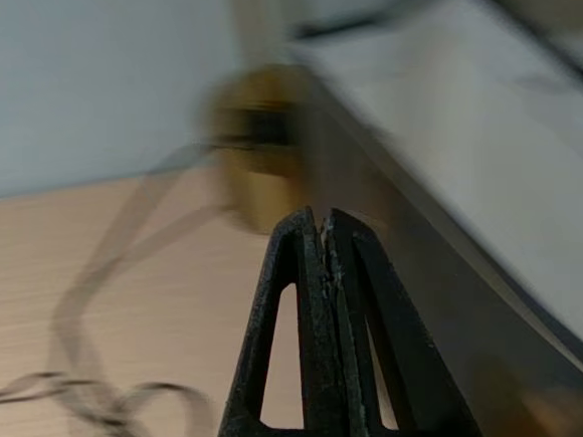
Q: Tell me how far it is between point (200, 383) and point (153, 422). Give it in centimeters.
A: 4.6
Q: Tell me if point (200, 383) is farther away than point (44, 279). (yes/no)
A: No.
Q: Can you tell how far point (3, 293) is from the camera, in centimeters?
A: 58.0
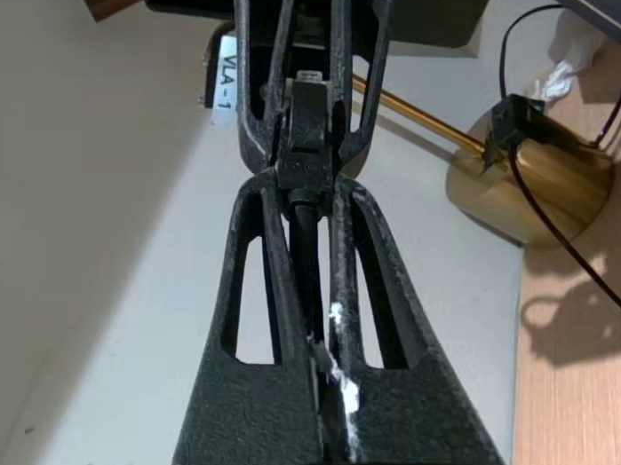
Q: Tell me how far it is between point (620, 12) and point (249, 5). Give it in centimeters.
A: 43.0
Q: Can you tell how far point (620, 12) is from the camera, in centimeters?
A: 47.0
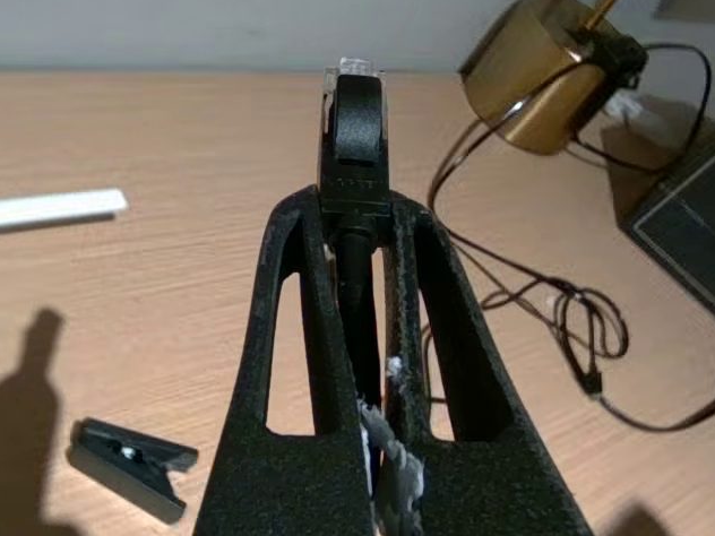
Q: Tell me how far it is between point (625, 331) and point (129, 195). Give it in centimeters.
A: 35.8
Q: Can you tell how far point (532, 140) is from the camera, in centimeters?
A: 65.6
